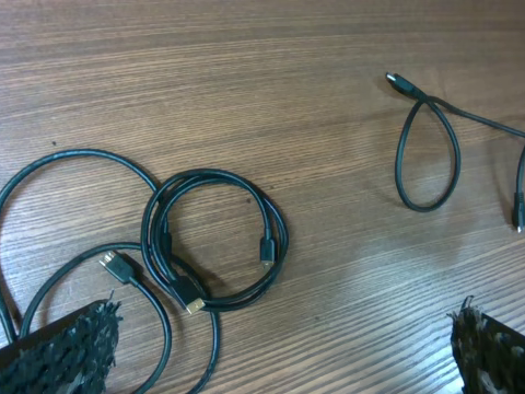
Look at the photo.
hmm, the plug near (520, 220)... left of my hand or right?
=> Right.
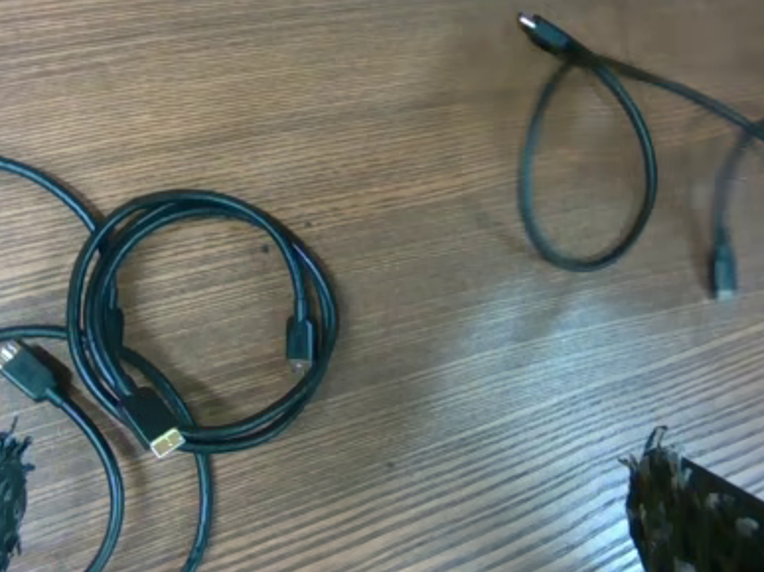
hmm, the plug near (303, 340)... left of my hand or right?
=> Left.
